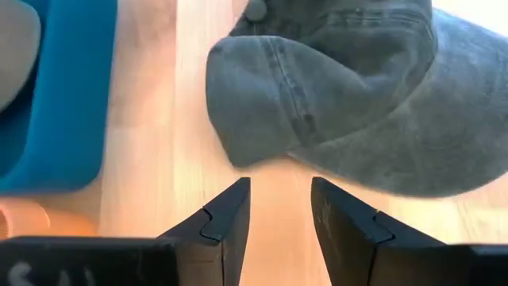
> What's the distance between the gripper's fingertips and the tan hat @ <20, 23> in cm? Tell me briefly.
20.9 cm away.
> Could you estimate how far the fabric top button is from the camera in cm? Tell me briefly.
Around 18.8 cm.
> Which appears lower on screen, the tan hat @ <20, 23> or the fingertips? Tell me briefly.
The fingertips are lower in the frame.
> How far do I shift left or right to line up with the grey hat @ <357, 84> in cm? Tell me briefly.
Maybe 5.1 cm right.
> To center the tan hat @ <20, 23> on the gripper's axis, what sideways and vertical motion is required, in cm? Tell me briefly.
Move the gripper 17.1 cm left and 7.5 cm up.
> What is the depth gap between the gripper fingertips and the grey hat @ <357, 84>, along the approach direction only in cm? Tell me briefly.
Around 6.3 cm to go.
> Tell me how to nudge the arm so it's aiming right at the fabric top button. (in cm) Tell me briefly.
Approximately 0.9 cm left and 8.2 cm up.
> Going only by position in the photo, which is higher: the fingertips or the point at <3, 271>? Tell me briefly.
The fingertips are higher in the photo.
